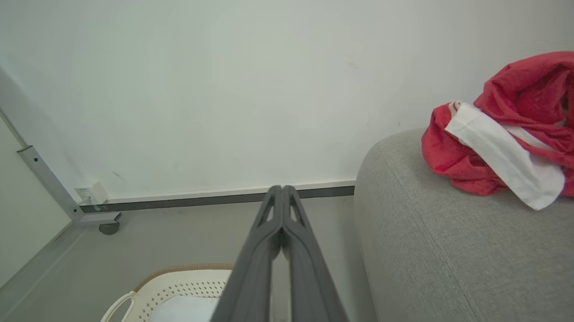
1. Please tell me the depth of the grey seat near [449, 252] as seen from the camera. Report lengths in cm. Roughly is fine. Write numbers in words.
Twenty-two centimetres
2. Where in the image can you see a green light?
Not in frame
3. 30 centimetres — is the point at [45, 285] closer than that to the camera?
No
